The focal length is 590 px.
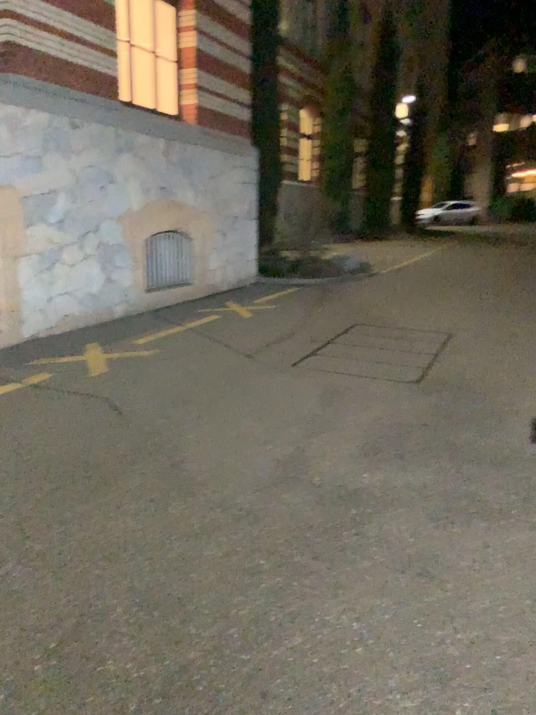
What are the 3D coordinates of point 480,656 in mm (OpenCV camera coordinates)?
(732, 1052, 2033)

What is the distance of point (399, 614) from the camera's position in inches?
87.4

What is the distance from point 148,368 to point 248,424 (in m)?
1.34

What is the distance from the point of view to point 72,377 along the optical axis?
15.7ft

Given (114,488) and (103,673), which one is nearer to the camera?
(103,673)

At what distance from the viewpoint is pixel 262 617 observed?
219 cm

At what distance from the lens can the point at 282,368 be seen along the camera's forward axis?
4965 millimetres

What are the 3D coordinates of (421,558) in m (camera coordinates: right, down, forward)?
(0.67, 0.91, 2.57)

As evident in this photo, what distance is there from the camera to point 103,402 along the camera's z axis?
428 centimetres

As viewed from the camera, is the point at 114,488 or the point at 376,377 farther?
the point at 376,377

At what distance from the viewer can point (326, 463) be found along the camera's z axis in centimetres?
346

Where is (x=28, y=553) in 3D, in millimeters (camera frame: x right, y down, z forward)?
(-1033, 879, 2561)

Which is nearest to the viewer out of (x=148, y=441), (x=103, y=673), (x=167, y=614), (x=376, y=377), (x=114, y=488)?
(x=103, y=673)

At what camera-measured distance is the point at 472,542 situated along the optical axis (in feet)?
8.84

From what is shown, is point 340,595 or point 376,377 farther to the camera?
point 376,377

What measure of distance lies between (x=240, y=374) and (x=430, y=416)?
1542mm

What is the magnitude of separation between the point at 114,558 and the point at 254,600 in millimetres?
655

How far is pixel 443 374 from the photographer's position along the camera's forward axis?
4.88 metres

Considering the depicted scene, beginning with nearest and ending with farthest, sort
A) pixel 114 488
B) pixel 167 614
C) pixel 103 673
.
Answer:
pixel 103 673, pixel 167 614, pixel 114 488

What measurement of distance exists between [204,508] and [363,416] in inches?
62.5

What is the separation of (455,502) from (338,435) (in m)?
0.98

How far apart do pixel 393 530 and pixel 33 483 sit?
1888mm

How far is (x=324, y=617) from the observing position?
86.5 inches
